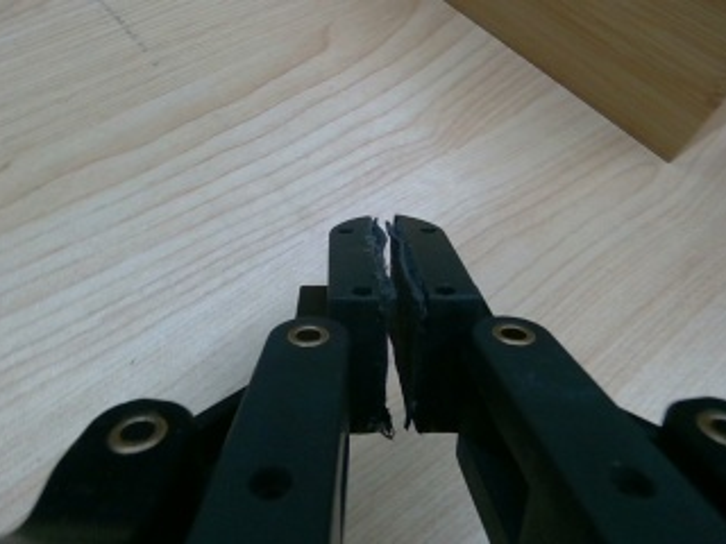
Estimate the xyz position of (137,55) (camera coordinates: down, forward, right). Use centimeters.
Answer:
(-8.6, 19.3, -9.0)

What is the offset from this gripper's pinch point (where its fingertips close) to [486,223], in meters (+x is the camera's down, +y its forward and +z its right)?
(-0.018, 0.050, 0.033)

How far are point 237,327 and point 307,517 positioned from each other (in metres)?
0.095

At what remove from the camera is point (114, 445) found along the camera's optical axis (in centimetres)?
5.8

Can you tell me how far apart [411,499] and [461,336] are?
5.6 cm

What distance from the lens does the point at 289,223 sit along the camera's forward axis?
0.514ft

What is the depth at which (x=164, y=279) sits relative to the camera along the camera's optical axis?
14.3 cm

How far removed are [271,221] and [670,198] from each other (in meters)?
0.137

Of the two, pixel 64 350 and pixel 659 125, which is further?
pixel 659 125

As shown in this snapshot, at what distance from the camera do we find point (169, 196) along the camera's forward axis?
0.522 ft

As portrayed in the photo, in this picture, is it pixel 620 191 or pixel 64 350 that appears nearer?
pixel 64 350

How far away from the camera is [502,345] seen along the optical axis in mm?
75

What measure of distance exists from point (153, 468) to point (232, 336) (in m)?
0.082

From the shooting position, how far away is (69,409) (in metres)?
0.123

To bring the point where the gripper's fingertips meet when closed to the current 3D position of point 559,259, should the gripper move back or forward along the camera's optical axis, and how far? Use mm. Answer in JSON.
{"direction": "forward", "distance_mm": 45}

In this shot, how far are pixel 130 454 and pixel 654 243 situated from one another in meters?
0.165

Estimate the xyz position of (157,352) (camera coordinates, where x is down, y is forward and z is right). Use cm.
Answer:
(2.2, 13.2, -5.6)

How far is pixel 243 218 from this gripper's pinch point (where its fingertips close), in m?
0.066

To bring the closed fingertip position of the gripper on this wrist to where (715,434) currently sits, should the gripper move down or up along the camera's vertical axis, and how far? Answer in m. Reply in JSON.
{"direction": "down", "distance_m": 0.018}

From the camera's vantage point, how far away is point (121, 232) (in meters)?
0.151

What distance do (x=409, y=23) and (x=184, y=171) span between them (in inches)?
4.68

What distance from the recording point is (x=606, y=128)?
0.615ft

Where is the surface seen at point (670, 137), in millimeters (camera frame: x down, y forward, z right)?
(-47, 174, 107)

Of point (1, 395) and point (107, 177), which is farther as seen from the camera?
point (107, 177)

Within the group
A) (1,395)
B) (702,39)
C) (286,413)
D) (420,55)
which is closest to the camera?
(286,413)

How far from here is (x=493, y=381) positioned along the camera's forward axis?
0.227ft

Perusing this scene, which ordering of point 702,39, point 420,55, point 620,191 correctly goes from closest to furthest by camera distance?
point 702,39 → point 620,191 → point 420,55
